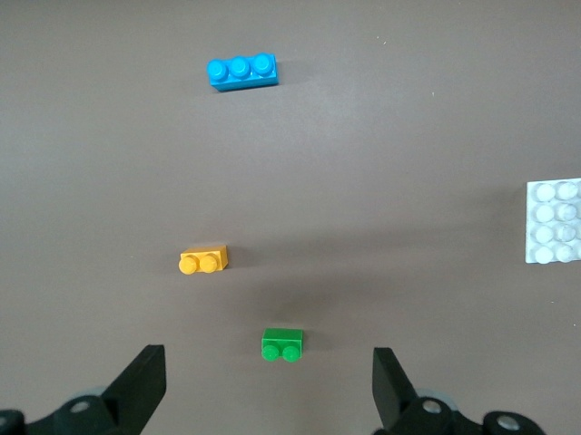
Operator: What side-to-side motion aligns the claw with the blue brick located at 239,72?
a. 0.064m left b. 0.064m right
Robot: a. 0.064m left
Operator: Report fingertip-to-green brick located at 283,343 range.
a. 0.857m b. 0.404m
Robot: b. 0.404m
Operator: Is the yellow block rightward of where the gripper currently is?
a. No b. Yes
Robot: a. No
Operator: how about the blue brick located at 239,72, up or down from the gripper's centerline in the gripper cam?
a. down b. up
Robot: b. up
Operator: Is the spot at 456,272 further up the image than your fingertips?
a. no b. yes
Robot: b. yes
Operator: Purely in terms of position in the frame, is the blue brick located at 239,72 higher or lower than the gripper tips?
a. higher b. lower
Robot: a. higher
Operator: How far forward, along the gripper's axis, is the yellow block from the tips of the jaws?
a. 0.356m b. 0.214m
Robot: a. 0.356m
